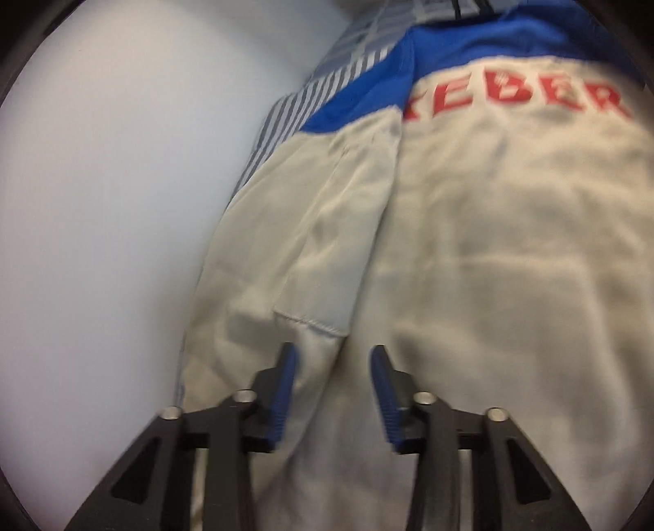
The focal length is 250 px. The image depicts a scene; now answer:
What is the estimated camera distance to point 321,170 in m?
0.222

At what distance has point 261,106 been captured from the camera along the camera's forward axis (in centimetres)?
39.5

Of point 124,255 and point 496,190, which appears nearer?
point 496,190

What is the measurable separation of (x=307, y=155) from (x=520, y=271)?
22.0 centimetres

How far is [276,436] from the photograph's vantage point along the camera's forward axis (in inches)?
2.62

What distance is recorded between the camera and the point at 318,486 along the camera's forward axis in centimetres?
12.9

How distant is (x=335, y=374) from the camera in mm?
154

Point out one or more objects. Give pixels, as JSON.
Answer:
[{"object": "red letters", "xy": [515, 95]}]

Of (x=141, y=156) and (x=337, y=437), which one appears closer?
(x=337, y=437)

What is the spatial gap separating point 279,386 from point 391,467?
0.289 ft

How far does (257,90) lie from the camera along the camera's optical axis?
1.243 ft

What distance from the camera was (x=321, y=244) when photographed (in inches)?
6.73

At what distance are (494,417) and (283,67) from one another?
0.644 metres

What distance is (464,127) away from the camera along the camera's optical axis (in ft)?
0.494

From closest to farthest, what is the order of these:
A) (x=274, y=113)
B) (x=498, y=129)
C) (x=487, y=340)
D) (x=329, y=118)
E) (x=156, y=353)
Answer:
(x=487, y=340) → (x=498, y=129) → (x=329, y=118) → (x=156, y=353) → (x=274, y=113)

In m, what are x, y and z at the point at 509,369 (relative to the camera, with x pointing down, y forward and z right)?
(0.044, 0.094, 0.091)

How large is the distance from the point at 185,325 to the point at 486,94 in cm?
48.5

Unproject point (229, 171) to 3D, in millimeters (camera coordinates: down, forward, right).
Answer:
(-186, 378, -165)
